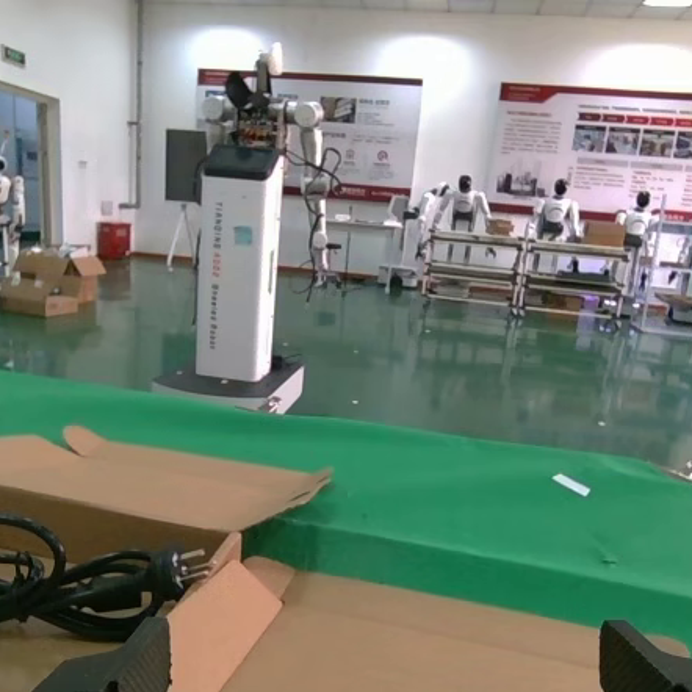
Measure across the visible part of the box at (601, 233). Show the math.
True span ≈ 35.9 cm
Edges: (584, 231), (624, 236)
Apparent span = √((624 − 584)² + (236 − 231)²) = 40 px
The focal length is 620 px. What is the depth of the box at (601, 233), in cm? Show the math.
Distance = focal length × true span ÷ apparent span = 620 × 35.9 ÷ 40 = 556.5 cm
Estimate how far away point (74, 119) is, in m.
6.183
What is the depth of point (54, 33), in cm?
582.8
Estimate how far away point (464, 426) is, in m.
3.125
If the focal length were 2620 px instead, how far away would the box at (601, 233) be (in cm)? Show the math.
Distance = focal length × true span ÷ apparent span = 2620 × 35.9 ÷ 40 = 2351.4 cm
